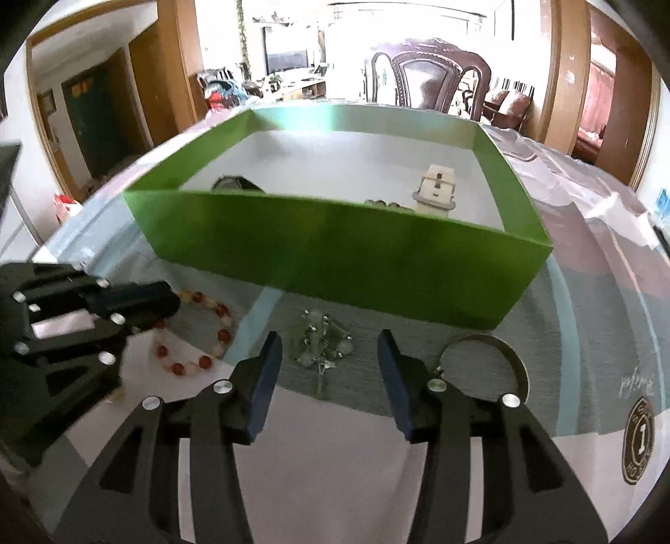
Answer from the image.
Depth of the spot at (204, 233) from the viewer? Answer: 14.4 centimeters.
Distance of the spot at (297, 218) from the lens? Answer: 11.4 centimeters.
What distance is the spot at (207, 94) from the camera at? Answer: 215.9 centimeters.
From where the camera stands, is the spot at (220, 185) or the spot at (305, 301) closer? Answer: The spot at (305, 301).
